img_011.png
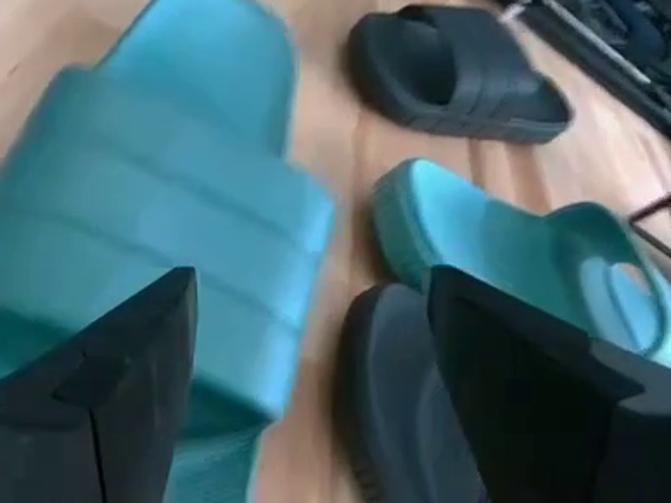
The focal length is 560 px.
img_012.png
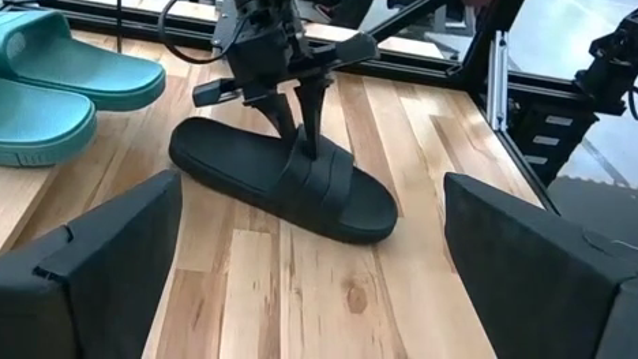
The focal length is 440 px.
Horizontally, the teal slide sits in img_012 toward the left.
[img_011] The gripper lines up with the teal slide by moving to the left.
